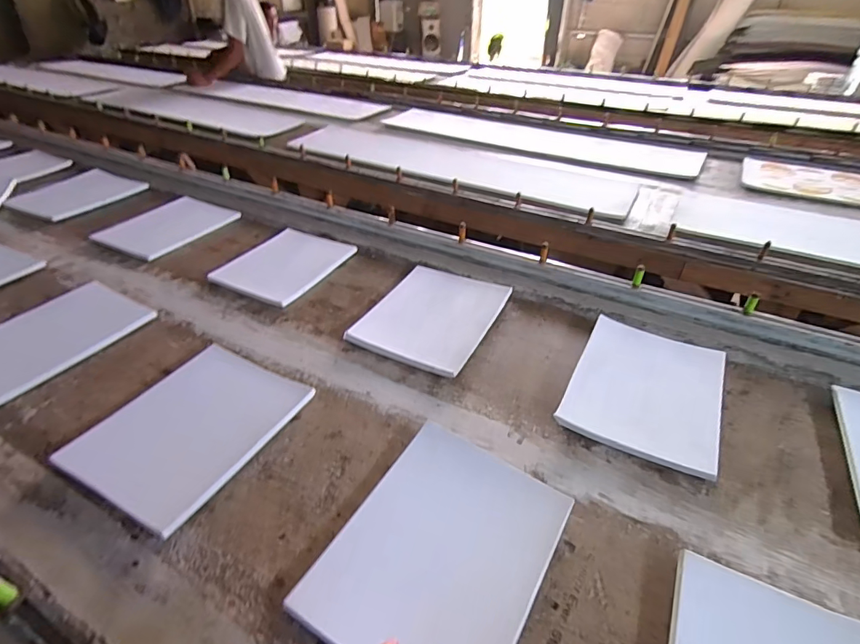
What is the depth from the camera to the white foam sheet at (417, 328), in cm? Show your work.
Edges: (344, 339), (511, 288)
True size parallel to the image plane ≈ 32.9 cm
Size in the image = √((511 − 344)² + (339 − 288)²) = 175 px
Focal length ≈ 450 px
Distance from the camera = focal length × true size / size in the image = 450 × 32.9 / 175 = 84.6 cm
